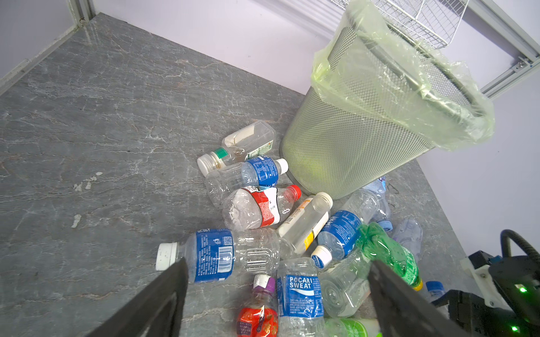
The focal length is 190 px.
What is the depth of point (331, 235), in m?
0.349
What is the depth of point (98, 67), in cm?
38.8
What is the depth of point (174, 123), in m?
0.394
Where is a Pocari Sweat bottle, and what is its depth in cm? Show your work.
Pixel: (301, 309)
Edge pixels: (278, 298), (321, 296)
Span in the image = sqrt((321 - 278)^2 + (298 - 296)^2) = 43 px
Real span: about 6.4 cm
Depth = focal length * real span / span in the image = 190 * 6.4 / 43 = 28.3 cm
